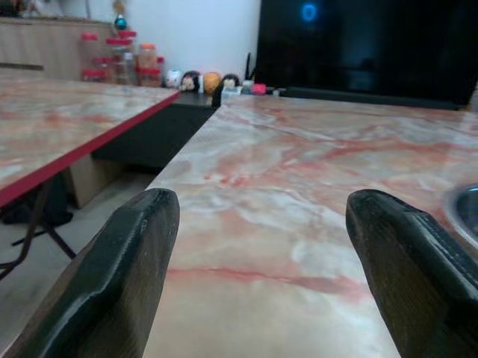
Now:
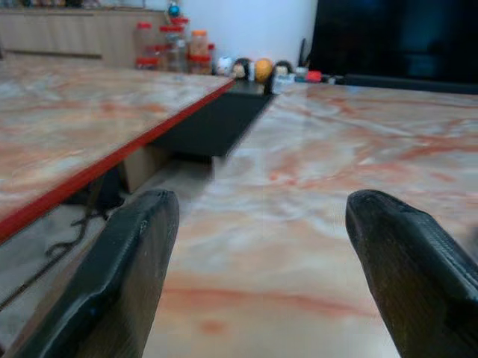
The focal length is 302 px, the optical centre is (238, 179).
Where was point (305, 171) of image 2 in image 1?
[236, 171]
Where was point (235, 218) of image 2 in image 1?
hidden
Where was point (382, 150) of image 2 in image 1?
[305, 152]
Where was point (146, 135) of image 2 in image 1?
[89, 144]
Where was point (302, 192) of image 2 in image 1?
[232, 188]
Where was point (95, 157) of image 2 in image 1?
[37, 165]
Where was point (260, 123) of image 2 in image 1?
[200, 131]
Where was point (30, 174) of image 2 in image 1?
out of view
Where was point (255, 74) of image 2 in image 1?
[203, 86]
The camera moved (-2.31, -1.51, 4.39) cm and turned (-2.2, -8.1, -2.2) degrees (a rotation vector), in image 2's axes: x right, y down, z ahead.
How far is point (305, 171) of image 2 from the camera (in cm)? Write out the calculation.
Match in image 1: (236, 171)
Lens distortion: small
Corrected for the turn = (236, 171) rotated by (2.2, 8.1, 2.2) degrees = (280, 160)
Shift in x = 280 − 305 = -25 px
Pixels from centre = 280 − 238 = 42 px
Depth = (focal length × move right − pixels from centre × move ahead) ÷ shift = (302 × (-2.31) − 42 × 4.39) ÷ (-25) = (-697.62 − 184.38) ÷ (-25) = -882 ÷ (-25) = 35.3 cm
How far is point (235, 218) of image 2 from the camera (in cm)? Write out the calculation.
Match in image 1: hidden, so can't triangulate
Estimated depth ≈ 27.3 cm
